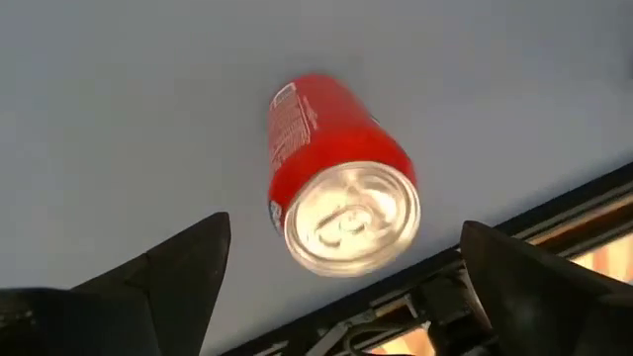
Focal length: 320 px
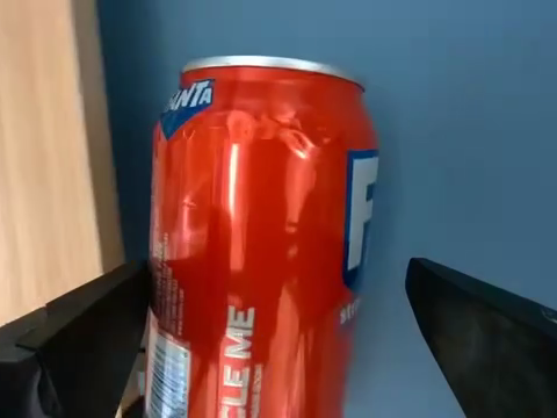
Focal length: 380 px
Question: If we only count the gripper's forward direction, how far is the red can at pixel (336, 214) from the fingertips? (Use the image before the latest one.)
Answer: 0.008 m.

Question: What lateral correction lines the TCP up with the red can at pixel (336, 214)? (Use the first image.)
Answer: Left: 0.004 m.

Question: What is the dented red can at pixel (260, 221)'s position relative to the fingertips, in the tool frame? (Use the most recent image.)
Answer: Left: 0.007 m; up: 0.027 m; back: 0.024 m.

